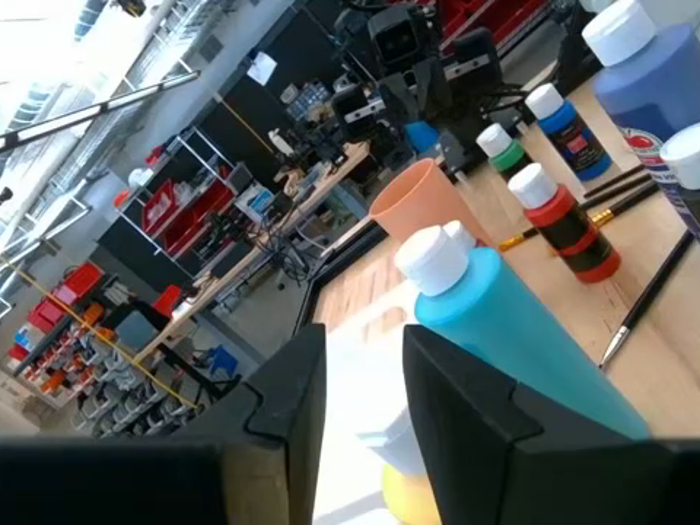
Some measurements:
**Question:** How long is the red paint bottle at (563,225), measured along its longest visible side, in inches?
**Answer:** 4.1

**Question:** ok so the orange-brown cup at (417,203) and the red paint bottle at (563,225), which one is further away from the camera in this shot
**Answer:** orange-brown cup

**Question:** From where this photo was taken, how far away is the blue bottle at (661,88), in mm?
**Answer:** 238

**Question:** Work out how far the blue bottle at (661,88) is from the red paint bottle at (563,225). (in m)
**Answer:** 0.116

